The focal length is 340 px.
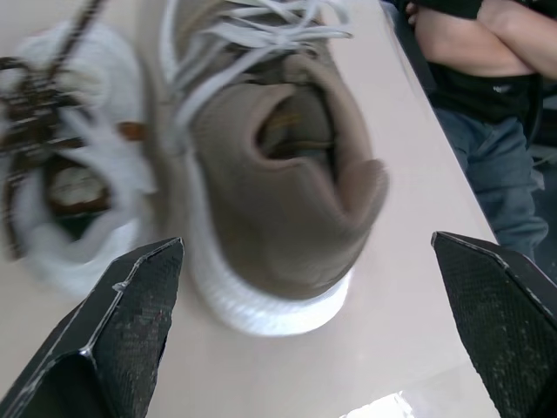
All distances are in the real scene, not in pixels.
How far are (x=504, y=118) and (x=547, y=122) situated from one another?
0.170m

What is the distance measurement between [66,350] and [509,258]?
8.9 cm

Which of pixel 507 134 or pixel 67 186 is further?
pixel 507 134

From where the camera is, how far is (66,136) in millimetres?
136

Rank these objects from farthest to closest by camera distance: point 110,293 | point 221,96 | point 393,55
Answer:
point 393,55, point 221,96, point 110,293

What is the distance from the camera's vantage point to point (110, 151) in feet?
0.475

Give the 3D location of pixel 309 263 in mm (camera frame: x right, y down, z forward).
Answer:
(10, 18, 113)

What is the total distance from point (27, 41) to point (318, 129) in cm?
14.6

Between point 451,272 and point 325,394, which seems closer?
point 451,272

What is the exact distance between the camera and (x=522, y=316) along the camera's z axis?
2.56 inches

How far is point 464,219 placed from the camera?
0.256 metres

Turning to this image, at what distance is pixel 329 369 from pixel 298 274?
0.095 meters

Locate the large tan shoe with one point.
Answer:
[270, 174]

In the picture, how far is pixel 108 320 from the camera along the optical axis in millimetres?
60

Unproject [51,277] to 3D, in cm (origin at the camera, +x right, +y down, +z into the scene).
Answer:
(-8.5, 2.5, 12.6)

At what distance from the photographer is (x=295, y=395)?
6.93 inches

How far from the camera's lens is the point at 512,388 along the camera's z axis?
6.8cm

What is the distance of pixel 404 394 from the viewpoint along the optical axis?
196 millimetres
